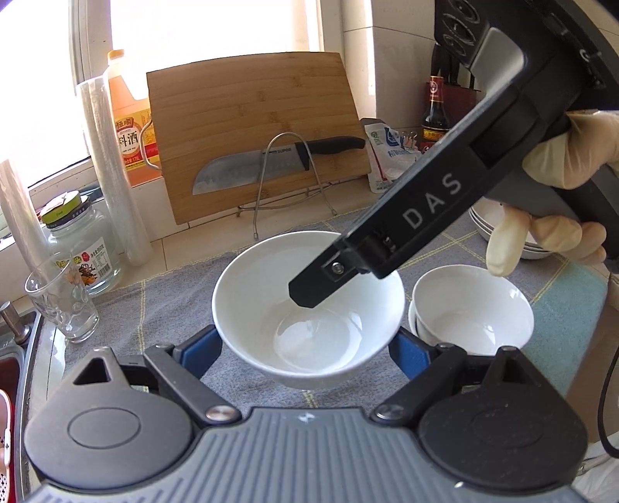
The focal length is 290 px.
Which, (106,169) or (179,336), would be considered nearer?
(179,336)

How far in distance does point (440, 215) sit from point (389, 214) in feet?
0.051

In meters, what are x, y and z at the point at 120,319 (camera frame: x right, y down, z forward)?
(-0.235, 0.076, 0.305)

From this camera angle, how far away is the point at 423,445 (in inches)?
1.81

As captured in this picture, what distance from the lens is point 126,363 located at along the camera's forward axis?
0.086 m

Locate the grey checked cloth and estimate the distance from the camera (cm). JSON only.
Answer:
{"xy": [163, 310], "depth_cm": 31.1}

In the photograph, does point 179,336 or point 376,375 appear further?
point 179,336

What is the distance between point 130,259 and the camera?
0.395 meters

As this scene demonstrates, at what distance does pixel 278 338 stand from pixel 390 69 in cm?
61.5

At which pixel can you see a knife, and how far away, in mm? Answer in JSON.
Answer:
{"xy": [248, 163], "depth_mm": 405}

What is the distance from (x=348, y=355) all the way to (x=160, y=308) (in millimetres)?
256

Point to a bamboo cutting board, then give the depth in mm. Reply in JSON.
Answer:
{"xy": [252, 132], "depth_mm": 406}

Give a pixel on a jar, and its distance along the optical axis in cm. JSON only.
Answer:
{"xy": [81, 248], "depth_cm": 30.3}

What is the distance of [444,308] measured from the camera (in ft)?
0.850

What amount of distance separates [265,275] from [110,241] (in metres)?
0.316

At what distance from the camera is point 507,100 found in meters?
0.059

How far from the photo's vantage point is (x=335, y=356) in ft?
0.532

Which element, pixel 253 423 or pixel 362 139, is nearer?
pixel 253 423

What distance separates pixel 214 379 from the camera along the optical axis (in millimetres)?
240

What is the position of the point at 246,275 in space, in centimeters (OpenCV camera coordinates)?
(-3.8, 1.0, 17.9)

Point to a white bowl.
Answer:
(310, 313)

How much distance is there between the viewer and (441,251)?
0.379 meters

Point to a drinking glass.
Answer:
[62,302]
